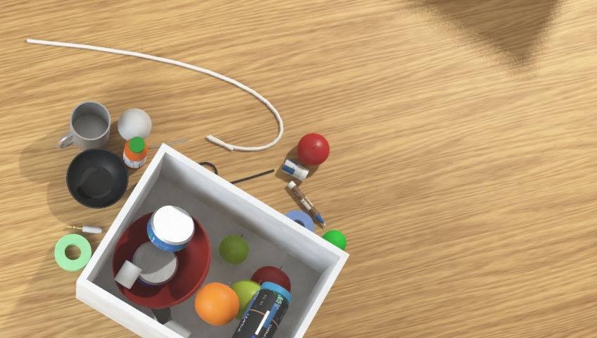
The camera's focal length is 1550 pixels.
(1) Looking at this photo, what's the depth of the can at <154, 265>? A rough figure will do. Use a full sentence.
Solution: The range from the camera to the can at <154, 265> is 10 ft.
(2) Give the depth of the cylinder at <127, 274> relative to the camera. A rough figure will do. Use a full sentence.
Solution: The depth at the cylinder at <127, 274> is 9 ft.
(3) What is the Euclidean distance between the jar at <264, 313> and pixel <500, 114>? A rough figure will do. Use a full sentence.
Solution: The 3D distance between the jar at <264, 313> and pixel <500, 114> comes to 2 ft.
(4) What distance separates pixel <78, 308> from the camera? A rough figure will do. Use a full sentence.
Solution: Pixel <78, 308> has a depth from the camera of 10 ft.
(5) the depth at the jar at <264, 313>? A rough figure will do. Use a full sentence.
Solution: The distance from the camera to the jar at <264, 313> is 9 ft.
